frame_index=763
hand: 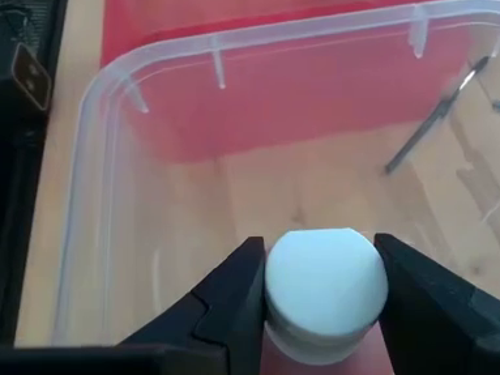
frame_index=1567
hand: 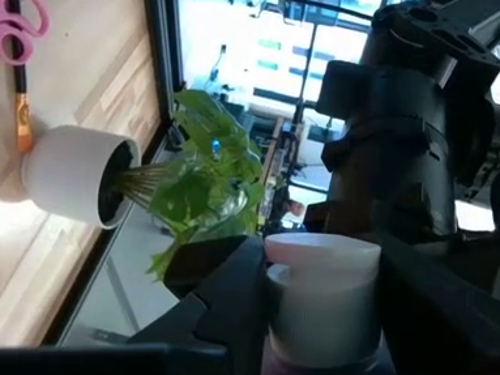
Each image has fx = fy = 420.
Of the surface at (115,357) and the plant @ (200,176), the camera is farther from the plant @ (200,176).
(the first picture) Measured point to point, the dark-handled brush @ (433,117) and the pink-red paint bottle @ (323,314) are 11.4 inches apart.
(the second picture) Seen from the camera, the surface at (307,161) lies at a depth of 166.8 inches.
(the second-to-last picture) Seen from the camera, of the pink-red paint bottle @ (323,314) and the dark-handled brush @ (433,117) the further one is the dark-handled brush.
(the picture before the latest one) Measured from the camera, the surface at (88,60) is 16.1 inches away.
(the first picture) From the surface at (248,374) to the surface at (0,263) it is 10.8 inches.
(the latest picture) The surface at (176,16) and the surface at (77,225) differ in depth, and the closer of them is the surface at (77,225).
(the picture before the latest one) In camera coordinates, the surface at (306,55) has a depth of 6.8 inches.
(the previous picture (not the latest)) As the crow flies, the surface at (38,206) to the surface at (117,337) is 4.8 inches.
